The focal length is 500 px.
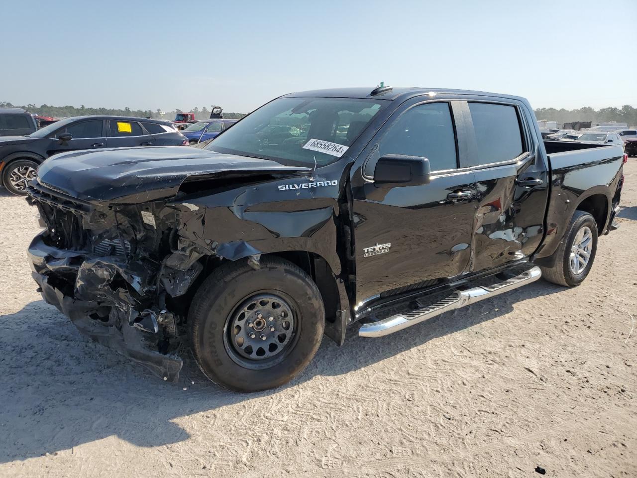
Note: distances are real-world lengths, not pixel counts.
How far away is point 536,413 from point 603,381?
0.81 metres

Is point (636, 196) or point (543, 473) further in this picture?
point (636, 196)

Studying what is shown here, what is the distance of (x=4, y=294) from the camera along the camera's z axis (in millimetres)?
4660

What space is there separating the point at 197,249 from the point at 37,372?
1.60 meters

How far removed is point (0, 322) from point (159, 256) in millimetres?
2078

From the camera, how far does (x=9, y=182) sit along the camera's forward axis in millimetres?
10336

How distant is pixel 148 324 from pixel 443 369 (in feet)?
7.11

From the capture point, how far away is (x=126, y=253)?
116 inches

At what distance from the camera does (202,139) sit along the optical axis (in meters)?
16.2

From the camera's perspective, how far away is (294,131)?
3.90 m

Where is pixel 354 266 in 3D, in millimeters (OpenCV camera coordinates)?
(244, 186, 3395)

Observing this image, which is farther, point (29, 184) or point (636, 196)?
point (636, 196)

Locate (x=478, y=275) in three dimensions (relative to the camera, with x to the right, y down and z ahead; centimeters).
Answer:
(143, 33, 441)

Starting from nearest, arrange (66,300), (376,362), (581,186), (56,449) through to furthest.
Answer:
(56,449)
(66,300)
(376,362)
(581,186)

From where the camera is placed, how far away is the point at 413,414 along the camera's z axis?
3146 mm

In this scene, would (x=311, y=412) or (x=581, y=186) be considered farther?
(x=581, y=186)

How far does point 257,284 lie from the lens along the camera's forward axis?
3031 millimetres

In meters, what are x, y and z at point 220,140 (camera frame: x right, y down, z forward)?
(-0.86, -0.87, 4.36)

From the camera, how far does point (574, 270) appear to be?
5.53 meters

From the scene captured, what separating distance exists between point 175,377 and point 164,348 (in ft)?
0.60

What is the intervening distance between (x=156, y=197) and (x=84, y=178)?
55 cm

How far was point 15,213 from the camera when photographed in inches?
332

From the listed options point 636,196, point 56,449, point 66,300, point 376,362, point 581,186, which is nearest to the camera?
point 56,449
